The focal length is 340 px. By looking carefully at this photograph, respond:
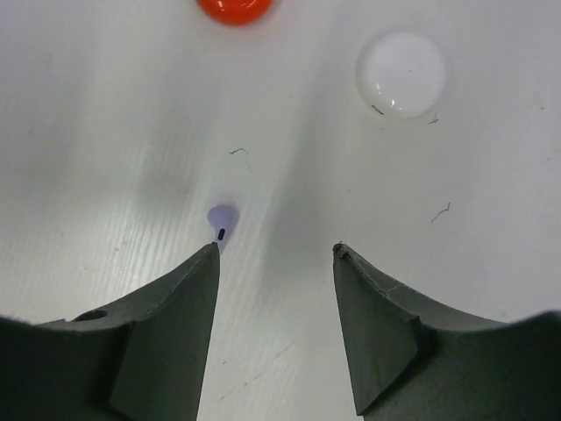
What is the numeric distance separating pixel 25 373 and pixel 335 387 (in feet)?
0.729

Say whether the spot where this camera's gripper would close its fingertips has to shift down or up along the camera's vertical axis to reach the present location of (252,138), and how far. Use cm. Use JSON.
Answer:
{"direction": "up", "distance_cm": 6.2}

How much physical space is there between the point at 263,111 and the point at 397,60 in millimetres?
82

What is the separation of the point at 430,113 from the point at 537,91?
7.1cm

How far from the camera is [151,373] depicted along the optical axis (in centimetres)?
6.9

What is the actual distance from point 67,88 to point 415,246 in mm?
235

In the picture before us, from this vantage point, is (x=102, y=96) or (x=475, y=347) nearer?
(x=475, y=347)

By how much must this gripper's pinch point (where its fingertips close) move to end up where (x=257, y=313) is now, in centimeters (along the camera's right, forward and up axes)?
(-1.3, 7.1, -4.9)

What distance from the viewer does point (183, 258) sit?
0.214 m

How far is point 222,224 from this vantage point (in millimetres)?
213

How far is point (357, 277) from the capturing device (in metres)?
0.104

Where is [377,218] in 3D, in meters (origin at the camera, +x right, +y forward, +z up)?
(0.062, 0.218, -0.005)

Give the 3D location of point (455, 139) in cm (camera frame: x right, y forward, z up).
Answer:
(11.1, 21.5, 4.6)

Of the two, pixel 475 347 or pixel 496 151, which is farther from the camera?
pixel 496 151

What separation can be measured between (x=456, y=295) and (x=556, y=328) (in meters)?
0.214

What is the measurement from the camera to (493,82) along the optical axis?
0.697 ft

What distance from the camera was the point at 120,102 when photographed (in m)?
0.203

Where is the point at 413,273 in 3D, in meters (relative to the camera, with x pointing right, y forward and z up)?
(0.087, 0.222, -0.040)

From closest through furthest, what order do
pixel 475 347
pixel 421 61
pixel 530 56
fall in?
pixel 475 347, pixel 421 61, pixel 530 56

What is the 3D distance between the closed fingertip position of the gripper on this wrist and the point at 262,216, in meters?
0.067

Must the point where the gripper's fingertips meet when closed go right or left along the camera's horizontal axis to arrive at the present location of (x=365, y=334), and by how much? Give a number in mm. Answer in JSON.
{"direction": "right", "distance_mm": 25}

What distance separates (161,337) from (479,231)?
0.215 meters

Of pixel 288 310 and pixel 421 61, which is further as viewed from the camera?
pixel 288 310

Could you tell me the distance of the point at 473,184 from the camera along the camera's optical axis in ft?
0.717

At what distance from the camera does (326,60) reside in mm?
207

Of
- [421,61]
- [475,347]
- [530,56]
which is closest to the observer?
[475,347]

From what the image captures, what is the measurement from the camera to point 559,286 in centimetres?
22.8
